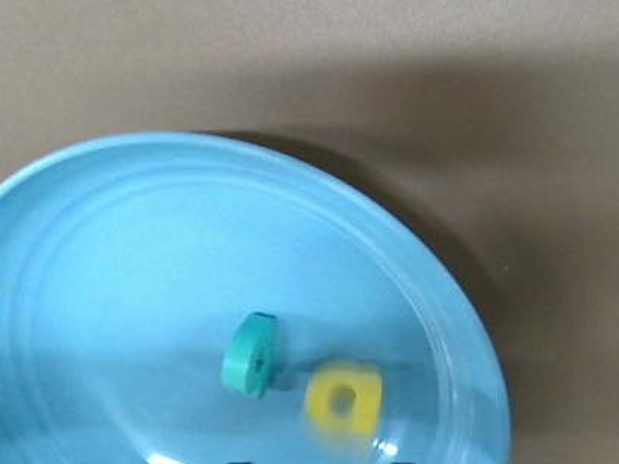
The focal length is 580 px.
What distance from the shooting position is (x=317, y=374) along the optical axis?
0.200m

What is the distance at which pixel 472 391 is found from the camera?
0.178 m

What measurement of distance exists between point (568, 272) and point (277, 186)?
0.094 meters

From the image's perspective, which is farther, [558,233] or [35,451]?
[35,451]

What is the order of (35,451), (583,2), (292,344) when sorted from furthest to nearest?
1. (35,451)
2. (292,344)
3. (583,2)

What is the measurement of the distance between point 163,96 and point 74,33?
1.25 inches

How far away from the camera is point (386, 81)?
0.556 ft

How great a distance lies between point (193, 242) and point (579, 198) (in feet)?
0.396

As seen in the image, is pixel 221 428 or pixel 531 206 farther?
pixel 221 428

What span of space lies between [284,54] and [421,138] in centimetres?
4.7

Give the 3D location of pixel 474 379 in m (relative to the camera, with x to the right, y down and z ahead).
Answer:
(0.051, 0.046, 0.175)

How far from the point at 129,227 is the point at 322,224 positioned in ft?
0.212

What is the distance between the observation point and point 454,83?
0.165 metres

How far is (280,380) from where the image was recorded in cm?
20.5

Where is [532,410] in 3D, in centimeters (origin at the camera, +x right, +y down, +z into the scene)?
(7.8, 6.2, 19.3)

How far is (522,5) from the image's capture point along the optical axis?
155 millimetres

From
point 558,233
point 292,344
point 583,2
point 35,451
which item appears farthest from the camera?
point 35,451

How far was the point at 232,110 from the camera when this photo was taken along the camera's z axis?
0.183 meters

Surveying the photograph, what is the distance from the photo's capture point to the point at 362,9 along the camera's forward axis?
0.165 m

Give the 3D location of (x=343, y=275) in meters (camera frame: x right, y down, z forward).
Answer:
(0.011, 0.014, 0.183)

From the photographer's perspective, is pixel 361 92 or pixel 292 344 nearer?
pixel 361 92

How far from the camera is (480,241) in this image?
0.178 meters

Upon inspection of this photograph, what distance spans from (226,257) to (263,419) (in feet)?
0.210
